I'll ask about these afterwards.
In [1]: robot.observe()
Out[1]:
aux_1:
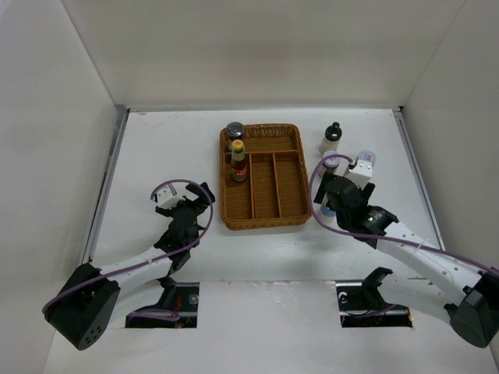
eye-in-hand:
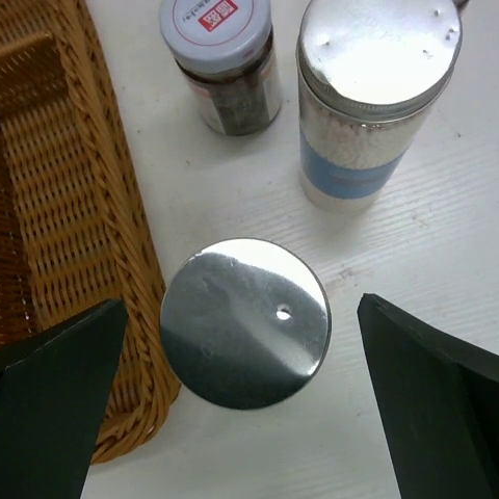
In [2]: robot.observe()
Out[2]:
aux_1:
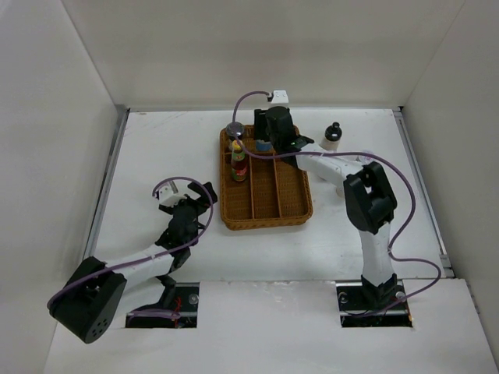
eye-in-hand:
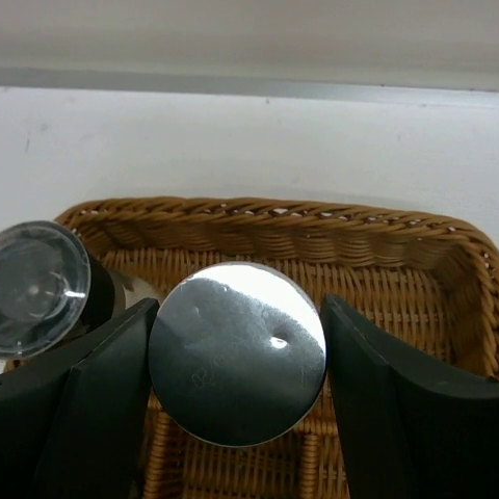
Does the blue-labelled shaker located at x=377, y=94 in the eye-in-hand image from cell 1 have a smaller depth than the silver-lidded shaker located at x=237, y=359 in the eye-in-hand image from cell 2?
no
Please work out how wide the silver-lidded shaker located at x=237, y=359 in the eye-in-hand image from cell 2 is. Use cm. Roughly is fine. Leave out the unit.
5
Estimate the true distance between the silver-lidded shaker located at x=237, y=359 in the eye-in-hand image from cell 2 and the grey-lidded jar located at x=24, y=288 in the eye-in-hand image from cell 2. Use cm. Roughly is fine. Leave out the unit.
11
